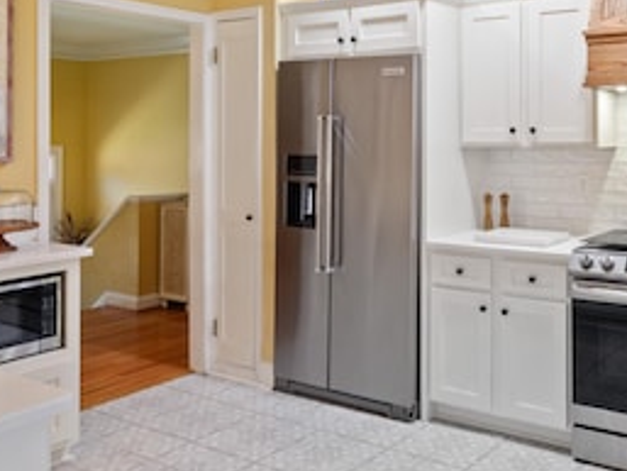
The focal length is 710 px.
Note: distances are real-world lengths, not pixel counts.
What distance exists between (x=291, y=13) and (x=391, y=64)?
2.55 feet

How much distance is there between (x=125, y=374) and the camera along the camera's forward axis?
4.77 metres

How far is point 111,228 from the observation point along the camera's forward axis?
7.00 metres

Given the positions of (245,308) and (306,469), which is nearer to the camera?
(306,469)

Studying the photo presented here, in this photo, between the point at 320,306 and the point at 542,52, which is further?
the point at 320,306

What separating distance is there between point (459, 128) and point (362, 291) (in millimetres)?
1017

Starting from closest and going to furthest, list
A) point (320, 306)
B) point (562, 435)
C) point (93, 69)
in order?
point (562, 435) → point (320, 306) → point (93, 69)

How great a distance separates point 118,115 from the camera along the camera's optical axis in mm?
7467

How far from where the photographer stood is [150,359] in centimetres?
507

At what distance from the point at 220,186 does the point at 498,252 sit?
6.13ft

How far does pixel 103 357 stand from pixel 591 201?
11.0 feet

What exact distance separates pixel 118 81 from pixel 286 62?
12.6ft

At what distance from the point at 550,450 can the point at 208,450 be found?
157 cm

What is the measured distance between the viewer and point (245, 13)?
4176 mm

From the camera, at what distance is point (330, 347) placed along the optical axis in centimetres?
397

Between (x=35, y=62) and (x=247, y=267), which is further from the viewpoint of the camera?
(x=247, y=267)

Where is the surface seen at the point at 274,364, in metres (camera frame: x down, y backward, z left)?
(0.72, -4.28, 0.18)

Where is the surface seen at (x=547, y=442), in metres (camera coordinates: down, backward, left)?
(0.97, -3.28, -1.10)

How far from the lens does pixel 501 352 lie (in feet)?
11.1

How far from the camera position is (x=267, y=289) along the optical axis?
4308 millimetres

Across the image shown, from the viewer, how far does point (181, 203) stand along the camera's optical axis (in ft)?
21.7

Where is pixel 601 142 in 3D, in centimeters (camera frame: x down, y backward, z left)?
(-45, -330, -143)

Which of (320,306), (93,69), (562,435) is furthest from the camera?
(93,69)
